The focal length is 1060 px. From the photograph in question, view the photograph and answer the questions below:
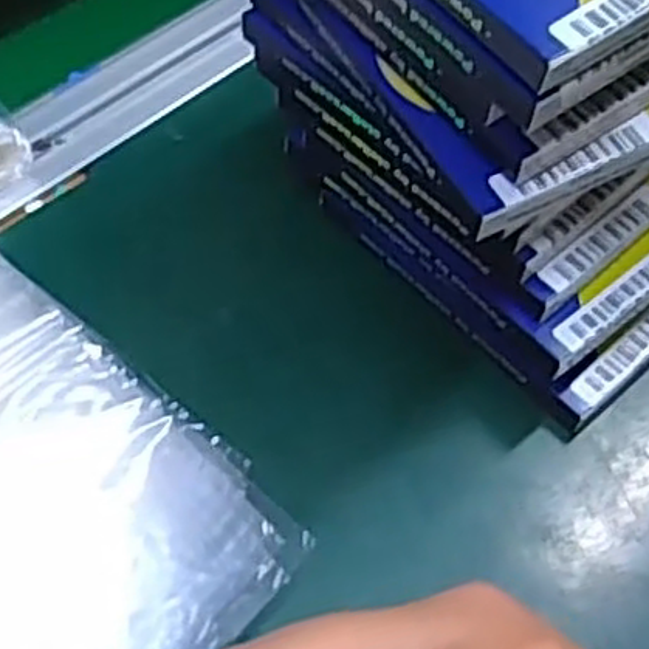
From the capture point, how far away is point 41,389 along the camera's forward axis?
0.349 m

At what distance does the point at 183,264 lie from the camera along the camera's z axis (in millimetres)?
407

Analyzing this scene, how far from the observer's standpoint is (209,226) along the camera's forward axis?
417 millimetres

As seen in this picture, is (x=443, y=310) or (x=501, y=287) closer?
(x=501, y=287)

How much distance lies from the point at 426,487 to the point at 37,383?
0.436 ft

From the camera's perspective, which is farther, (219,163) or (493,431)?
(219,163)

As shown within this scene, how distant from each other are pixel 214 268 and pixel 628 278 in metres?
0.154

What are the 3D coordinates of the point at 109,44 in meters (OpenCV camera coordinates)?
(-0.096, -0.125, 0.467)

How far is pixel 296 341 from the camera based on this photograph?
39.1 cm

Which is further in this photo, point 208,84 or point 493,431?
point 208,84

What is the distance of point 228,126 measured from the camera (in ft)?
1.435

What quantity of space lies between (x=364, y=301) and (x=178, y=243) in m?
0.077

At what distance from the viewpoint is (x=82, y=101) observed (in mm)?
451

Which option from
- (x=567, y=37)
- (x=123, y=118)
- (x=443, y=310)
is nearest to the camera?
(x=567, y=37)

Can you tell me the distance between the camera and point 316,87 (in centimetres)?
36.9

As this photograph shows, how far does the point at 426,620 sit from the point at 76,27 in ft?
1.176

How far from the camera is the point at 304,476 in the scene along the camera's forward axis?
361 millimetres

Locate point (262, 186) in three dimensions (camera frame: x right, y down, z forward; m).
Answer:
(-0.025, -0.056, 0.425)

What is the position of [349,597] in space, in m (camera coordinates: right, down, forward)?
(0.008, 0.084, 0.331)

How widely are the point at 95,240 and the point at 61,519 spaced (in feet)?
0.395

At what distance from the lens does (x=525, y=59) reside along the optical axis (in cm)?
27.1

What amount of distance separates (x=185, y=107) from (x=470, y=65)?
7.29 inches

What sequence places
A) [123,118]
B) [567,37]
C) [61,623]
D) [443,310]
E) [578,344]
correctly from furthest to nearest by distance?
[123,118] > [443,310] > [578,344] > [61,623] > [567,37]
